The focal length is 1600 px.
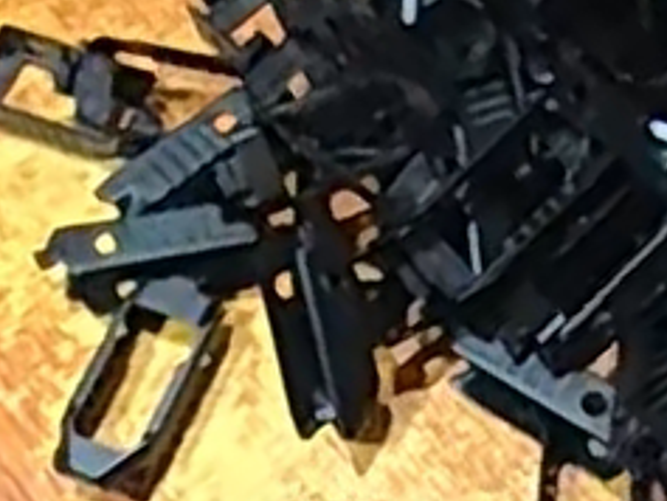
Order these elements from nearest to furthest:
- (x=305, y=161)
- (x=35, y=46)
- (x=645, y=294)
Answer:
(x=645, y=294)
(x=305, y=161)
(x=35, y=46)

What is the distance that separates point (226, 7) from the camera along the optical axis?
1.321ft

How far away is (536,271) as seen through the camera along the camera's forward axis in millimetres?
337

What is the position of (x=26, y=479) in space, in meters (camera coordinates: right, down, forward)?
(-0.065, 0.049, 0.351)

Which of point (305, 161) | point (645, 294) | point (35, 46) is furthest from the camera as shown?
point (35, 46)

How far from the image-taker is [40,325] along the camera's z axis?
0.369m

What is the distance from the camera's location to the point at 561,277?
33.7 centimetres

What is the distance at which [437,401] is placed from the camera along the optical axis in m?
0.352

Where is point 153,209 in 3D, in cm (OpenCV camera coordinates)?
(-4.0, -0.9, 35.8)

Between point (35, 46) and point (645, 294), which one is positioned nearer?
point (645, 294)

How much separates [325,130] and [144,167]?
4.1cm

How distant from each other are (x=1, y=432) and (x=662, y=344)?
0.473 feet

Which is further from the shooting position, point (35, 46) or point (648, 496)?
point (35, 46)

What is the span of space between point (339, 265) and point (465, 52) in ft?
0.189

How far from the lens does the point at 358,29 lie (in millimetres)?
375

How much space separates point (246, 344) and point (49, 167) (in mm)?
66

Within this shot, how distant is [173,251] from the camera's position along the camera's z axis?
0.355 meters

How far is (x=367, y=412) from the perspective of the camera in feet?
1.132

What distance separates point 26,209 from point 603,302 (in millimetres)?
141

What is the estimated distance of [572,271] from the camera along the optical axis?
337mm

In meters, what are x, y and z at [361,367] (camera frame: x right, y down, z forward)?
(0.006, 0.025, 0.344)

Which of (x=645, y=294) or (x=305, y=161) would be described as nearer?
(x=645, y=294)
